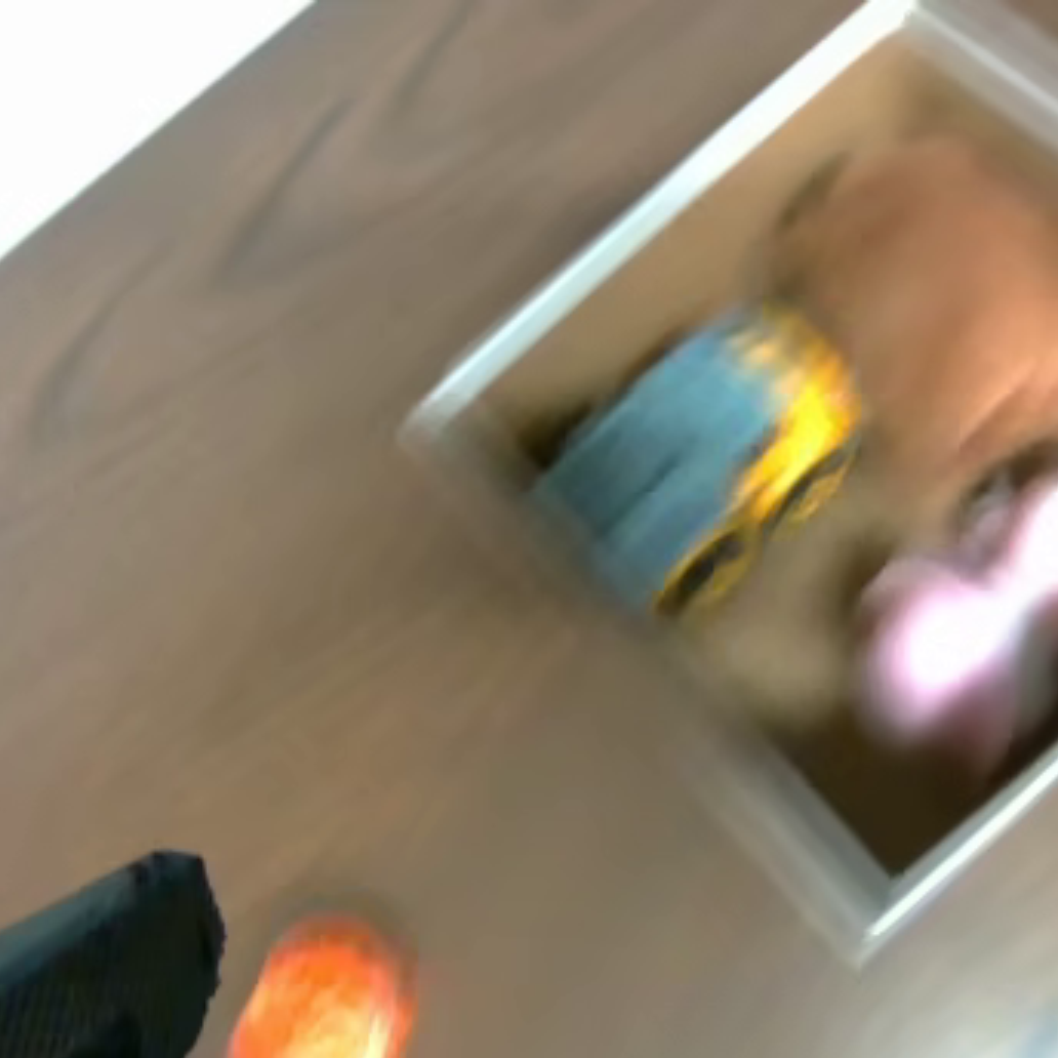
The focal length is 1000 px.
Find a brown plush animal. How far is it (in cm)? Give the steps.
Pixel: (927, 262)
Edges: (864, 155), (1032, 441)
Size in pixels = √((1032 - 864)² + (441 - 155)²) = 332 px
Physical size ≈ 10.0 cm
Distance from the camera = focal length × physical size / size in pixels = 1000 × 10.0 / 332 = 30.1 cm
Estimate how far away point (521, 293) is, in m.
0.410
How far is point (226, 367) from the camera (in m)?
0.432
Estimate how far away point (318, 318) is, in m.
0.428
